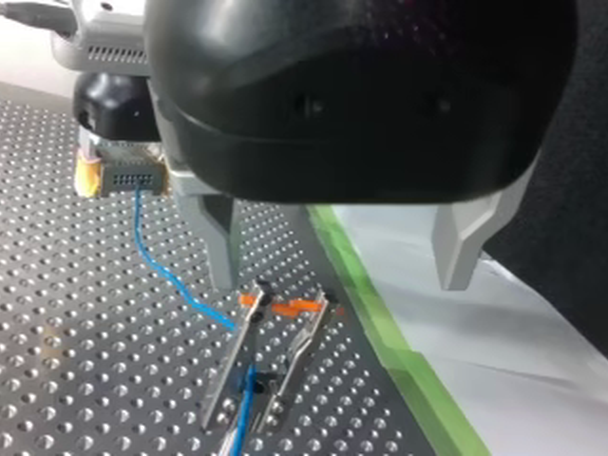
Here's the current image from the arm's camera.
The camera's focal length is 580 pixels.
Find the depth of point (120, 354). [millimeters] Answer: around 376 millimeters
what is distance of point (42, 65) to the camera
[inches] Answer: around 33.5 inches
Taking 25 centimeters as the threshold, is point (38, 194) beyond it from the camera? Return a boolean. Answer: true
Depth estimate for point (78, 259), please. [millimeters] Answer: around 451 millimeters
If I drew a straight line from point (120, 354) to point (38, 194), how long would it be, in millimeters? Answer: around 216 millimeters
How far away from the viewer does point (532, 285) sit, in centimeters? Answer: around 81.1 centimeters
